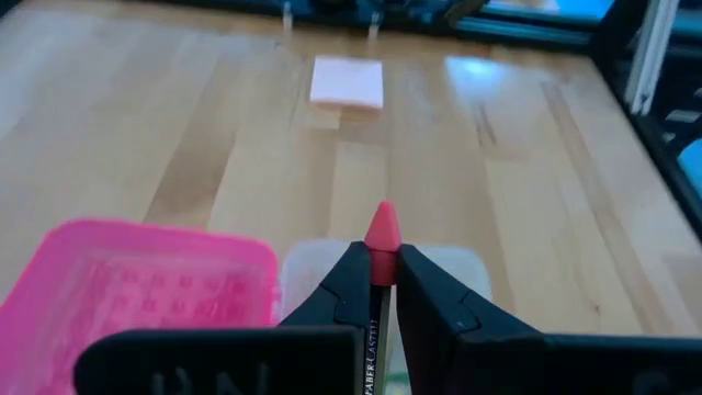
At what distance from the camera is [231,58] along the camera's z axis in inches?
15.69

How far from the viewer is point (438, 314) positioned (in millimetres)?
64

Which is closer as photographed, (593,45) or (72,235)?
(72,235)

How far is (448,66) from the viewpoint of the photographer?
0.433 meters

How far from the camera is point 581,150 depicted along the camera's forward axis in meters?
0.370

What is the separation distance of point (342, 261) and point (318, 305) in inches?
0.94

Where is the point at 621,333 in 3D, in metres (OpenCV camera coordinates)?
(0.196, 0.096, 0.257)

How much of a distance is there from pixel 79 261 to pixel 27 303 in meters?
0.035

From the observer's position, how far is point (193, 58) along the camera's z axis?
1.285 feet

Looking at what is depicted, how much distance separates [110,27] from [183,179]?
25.8 cm

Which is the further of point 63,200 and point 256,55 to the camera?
point 256,55

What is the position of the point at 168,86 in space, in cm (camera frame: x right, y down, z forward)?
(-19.1, -11.9, 36.2)

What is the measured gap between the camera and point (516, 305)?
0.262 metres

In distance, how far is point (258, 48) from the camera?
41.5 centimetres

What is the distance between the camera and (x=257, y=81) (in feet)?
1.246

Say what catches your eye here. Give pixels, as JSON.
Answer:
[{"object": "dark pencil", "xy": [375, 302]}]

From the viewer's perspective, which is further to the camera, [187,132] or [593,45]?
[593,45]

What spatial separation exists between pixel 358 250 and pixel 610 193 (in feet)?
1.129
